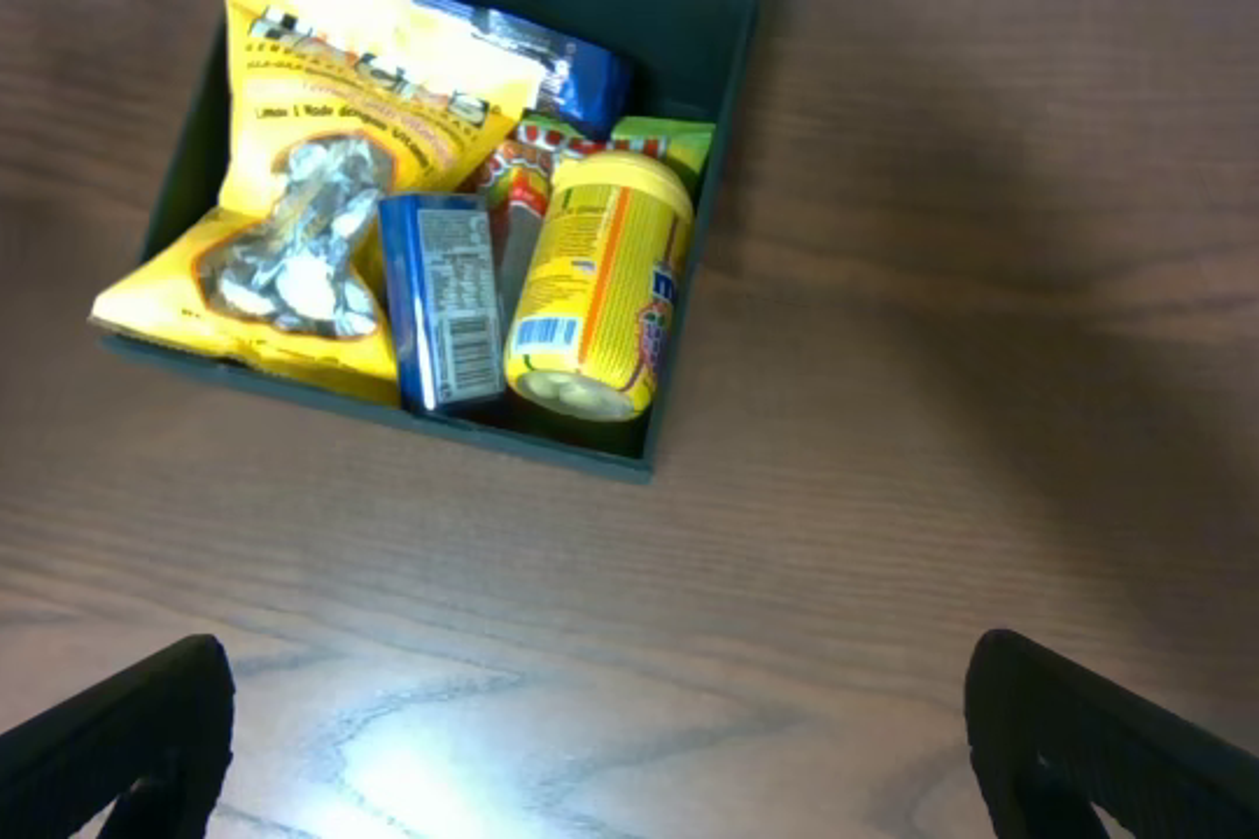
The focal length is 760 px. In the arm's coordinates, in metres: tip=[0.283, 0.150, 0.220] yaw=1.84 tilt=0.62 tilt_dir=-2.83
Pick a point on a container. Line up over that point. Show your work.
Container: pixel (681, 38)
Spot straight below the gripper: (610, 604)
Error right in the image ~ 0.029 m
Error up in the image ~ 0.219 m
Image right, in the arm's axes = (cos(yaw), sin(yaw)) = (cos(1.84), sin(1.84)) = (-0.266, 0.964)
Image up, in the arm's axes = (-sin(yaw), cos(yaw)) = (-0.964, -0.266)
Move = error right * image right + error up * image up = 0.029 * (-0.266, 0.964) + 0.219 * (-0.964, -0.266) = (-0.219, -0.030) m
Goal = tip + move = (0.283, 0.150) + (-0.219, -0.030) = (0.064, 0.120) m
Distance to move = sqrt((-0.219)**2 + (-0.030)**2) = 0.221 m
Lined up to begin with (within 0.02 m)? 0.221 >= 0.02, so no
